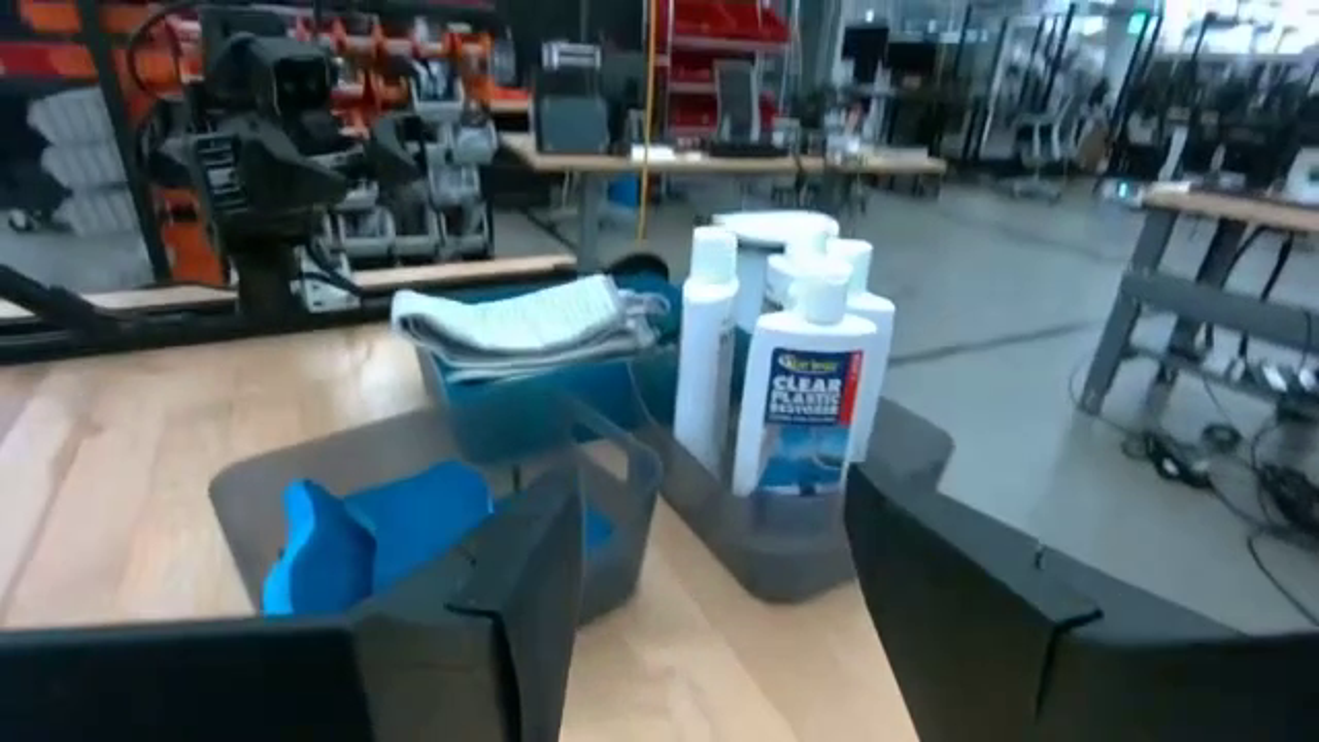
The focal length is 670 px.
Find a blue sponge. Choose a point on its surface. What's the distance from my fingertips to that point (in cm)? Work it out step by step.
Where the fingertips would meet: at (728, 489), depth: about 10.9 cm
Blue sponge: at (318, 584), depth: about 30.1 cm
Forward = object depth - fingertip depth = 30.1 - 10.9 = 19.2 cm
Right of the fingertips: about -16.8 cm
Down from the fingertips: about 7.6 cm
Total distance = sqrt(forward^2 + right^2 + down^2) = sqrt(19.2^2 + (-16.8)^2 + 7.6^2) = 26.6 cm
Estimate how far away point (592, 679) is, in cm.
32.7
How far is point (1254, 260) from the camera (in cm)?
255.6
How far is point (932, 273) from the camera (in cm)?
407.1
